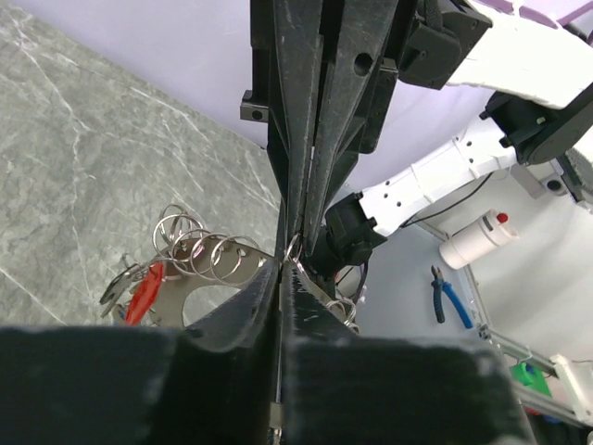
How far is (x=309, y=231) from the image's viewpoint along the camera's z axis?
0.15 m

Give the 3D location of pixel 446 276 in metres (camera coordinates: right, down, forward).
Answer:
(0.364, 0.125, 0.872)

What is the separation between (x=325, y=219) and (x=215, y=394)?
0.50m

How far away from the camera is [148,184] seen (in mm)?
515

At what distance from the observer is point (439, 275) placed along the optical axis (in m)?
0.82

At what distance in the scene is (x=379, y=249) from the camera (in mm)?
768

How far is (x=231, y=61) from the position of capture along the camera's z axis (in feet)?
2.17

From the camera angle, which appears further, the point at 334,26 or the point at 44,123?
the point at 44,123

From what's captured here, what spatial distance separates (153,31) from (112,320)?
507 millimetres

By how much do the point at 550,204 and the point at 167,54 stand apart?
3.248ft

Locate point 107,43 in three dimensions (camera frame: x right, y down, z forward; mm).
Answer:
(-337, -325, 642)

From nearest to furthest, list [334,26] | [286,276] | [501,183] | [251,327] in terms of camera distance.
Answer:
[251,327] < [286,276] < [334,26] < [501,183]

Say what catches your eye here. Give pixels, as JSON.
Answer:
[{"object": "red tag", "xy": [142, 285]}]

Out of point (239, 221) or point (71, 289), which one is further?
point (239, 221)

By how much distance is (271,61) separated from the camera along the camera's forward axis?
6.59 inches

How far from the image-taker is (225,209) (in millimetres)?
574

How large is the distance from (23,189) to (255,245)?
299mm

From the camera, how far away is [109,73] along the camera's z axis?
1.963ft
